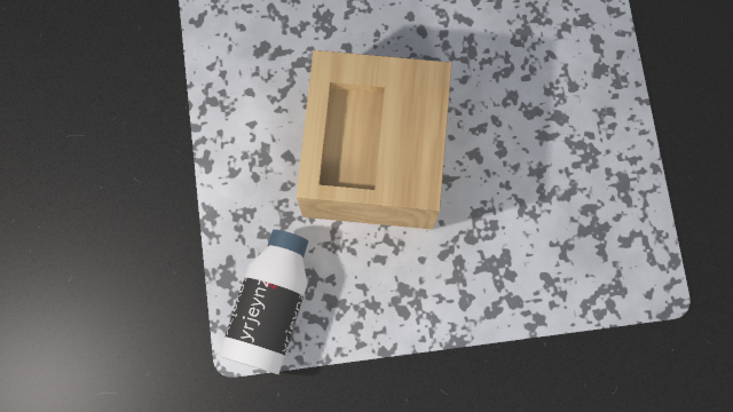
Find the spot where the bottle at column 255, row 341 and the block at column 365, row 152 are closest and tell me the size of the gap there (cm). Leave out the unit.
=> 2.1
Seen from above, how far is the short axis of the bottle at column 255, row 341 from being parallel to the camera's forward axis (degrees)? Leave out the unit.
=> 73
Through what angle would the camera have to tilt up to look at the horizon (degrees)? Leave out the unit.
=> 77
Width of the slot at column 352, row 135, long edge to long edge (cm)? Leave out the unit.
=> 4.2
